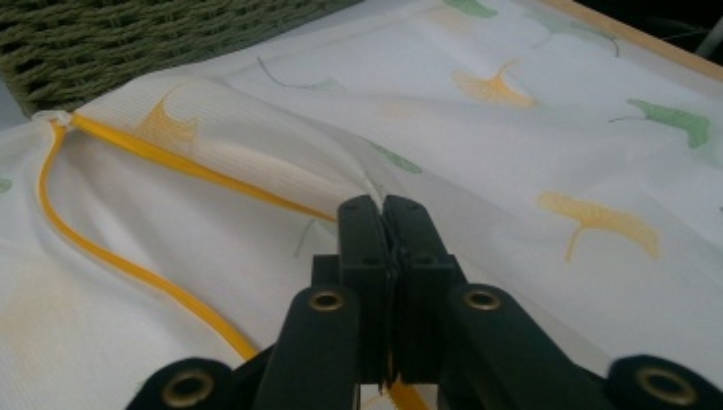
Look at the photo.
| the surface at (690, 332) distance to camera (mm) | 191 |
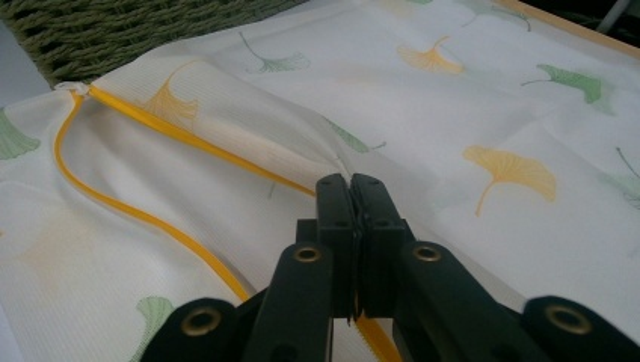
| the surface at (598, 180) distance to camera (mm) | 202 |
